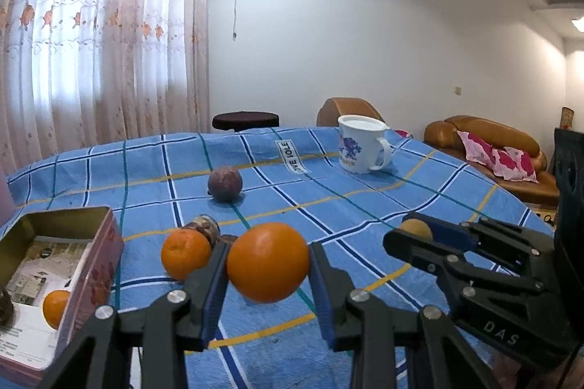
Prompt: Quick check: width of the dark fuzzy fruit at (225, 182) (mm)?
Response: 49 mm

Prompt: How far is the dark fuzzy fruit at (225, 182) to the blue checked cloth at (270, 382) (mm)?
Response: 252 mm

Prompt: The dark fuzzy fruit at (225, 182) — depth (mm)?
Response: 328 mm

